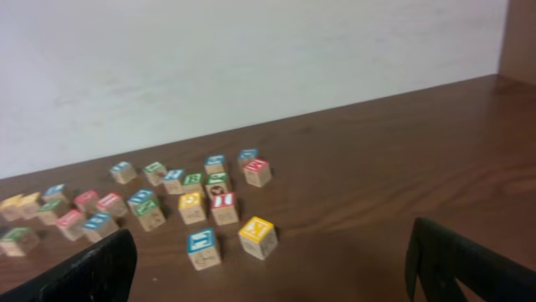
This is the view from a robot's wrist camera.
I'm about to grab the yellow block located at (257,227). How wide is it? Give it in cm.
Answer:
2.8cm
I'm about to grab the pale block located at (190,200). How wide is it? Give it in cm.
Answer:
3.4cm
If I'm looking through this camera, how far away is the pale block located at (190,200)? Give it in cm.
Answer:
It's about 37.8cm away.
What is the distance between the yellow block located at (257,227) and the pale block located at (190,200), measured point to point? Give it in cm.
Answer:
approx 11.9cm
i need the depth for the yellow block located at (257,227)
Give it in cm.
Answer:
Close to 30.9cm.
